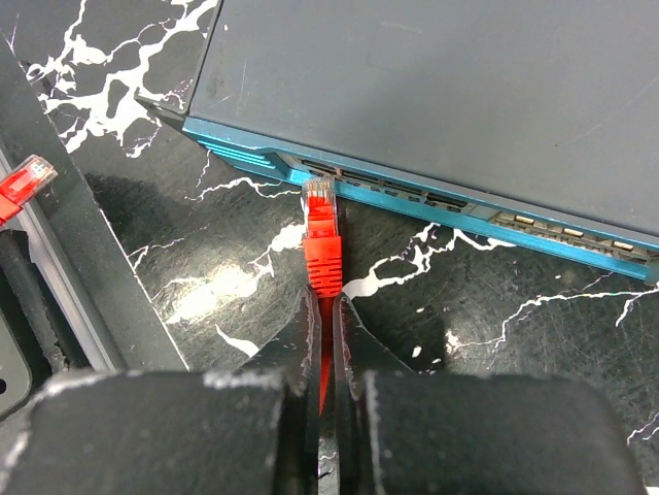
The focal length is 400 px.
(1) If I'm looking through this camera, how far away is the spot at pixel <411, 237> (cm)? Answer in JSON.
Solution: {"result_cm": 15}
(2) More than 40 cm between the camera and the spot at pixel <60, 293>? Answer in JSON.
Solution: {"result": false}
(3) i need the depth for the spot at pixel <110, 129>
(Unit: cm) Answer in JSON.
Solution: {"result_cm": 17}
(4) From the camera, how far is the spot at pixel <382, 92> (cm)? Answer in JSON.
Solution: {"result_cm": 11}
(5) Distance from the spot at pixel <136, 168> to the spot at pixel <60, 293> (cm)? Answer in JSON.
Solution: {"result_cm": 7}
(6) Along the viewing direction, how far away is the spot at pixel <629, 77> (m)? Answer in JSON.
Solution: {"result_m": 0.10}
